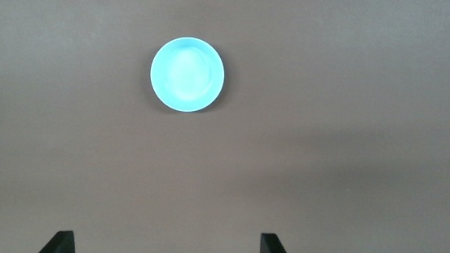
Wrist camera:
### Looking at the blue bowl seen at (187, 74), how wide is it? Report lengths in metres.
approximately 0.124 m

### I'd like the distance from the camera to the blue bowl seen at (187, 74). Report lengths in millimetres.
approximately 552 mm

